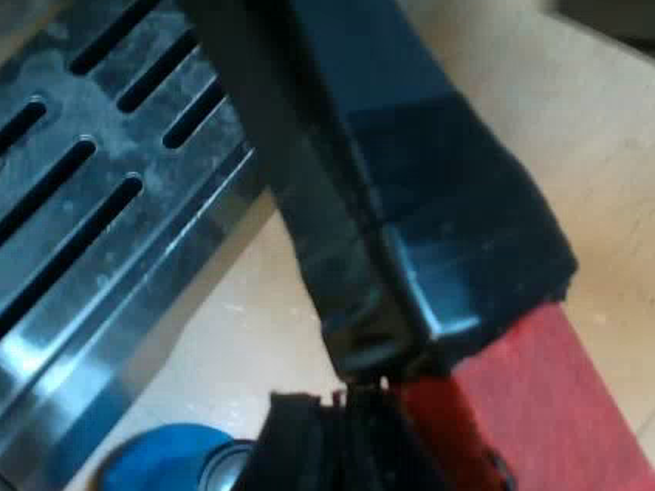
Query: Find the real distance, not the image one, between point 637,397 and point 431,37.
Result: Close to 6.3in.
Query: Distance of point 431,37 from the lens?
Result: Somewhere near 14.8in.
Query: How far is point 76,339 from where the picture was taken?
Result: I'd estimate 9.0in.
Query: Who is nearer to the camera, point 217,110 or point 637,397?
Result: Point 217,110.
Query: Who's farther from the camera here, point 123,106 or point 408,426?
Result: Point 123,106, I'd say.
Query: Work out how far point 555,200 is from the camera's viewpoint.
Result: Estimated at 14.7in.
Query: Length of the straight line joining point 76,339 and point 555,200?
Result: About 8.4in apart.
